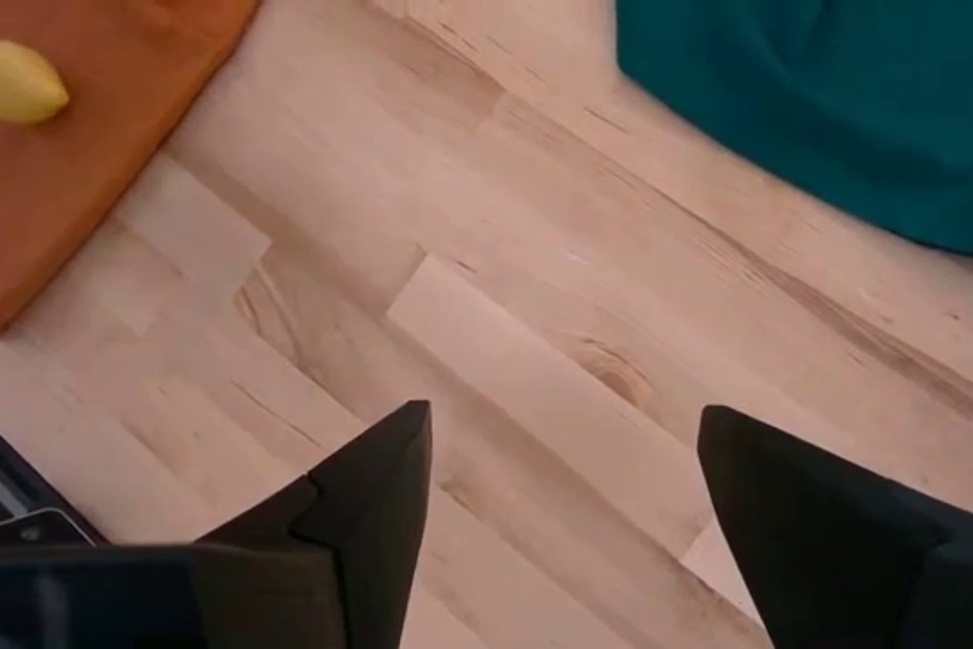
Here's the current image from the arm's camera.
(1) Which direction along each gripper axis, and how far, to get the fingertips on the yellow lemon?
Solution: Left 29 cm / up 7 cm / forward 26 cm
